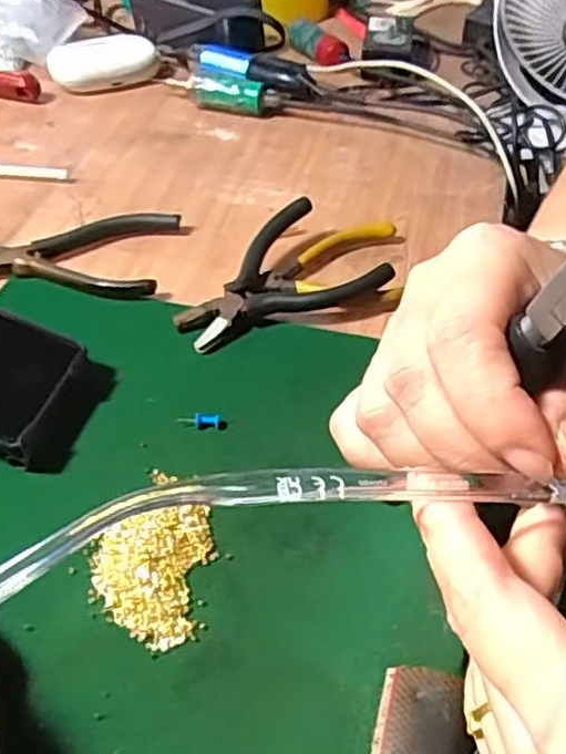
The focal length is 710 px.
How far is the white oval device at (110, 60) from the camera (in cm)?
61.9
